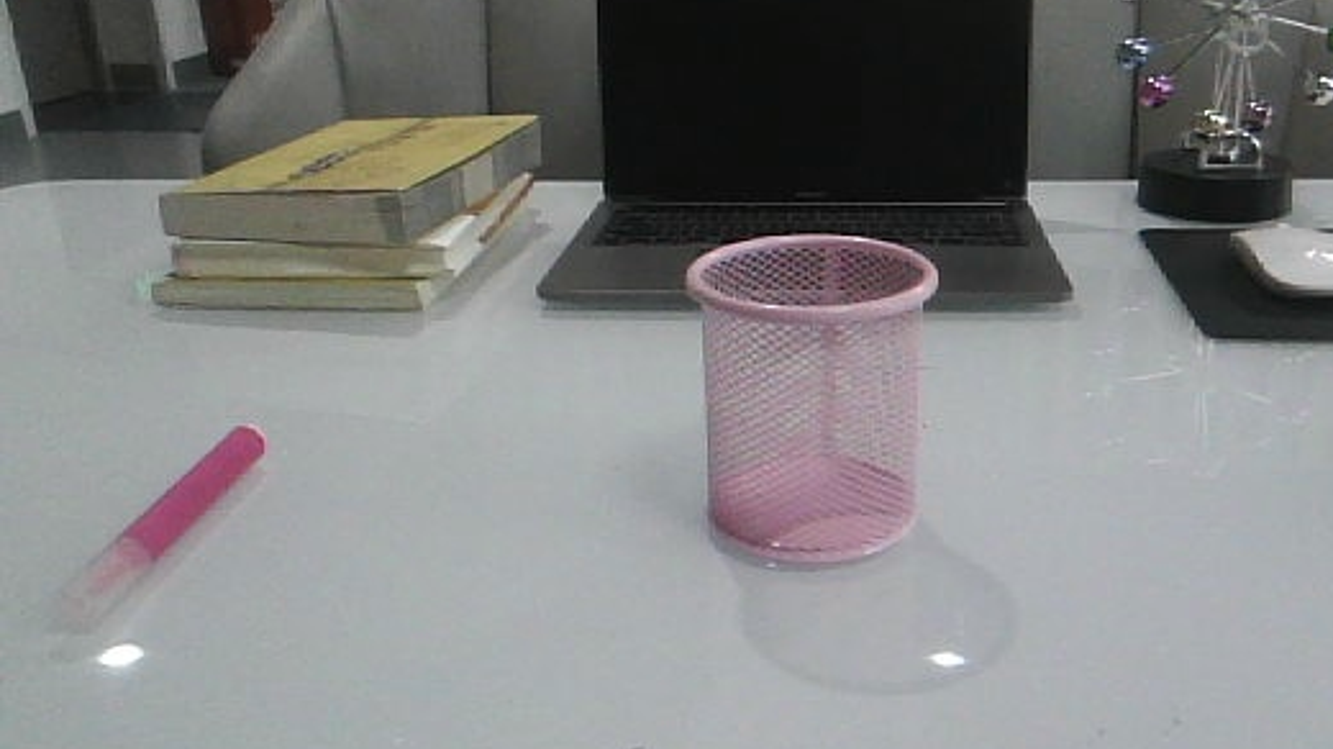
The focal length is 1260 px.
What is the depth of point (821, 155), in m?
0.89
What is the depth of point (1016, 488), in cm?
51.5
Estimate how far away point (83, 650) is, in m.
0.41
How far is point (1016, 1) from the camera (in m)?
0.86
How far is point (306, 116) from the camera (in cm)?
117.6
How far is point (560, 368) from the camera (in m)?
0.64
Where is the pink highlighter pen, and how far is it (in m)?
(180, 511), 0.469 m
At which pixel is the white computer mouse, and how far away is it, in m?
(1295, 260), 0.707 m
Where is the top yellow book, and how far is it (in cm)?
(288, 178), 75.7 cm
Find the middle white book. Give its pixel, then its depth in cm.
(442, 247), 71.5 cm
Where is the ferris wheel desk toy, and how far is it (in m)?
(1206, 129), 0.883 m
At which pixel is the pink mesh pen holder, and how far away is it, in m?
(813, 342), 0.419 m
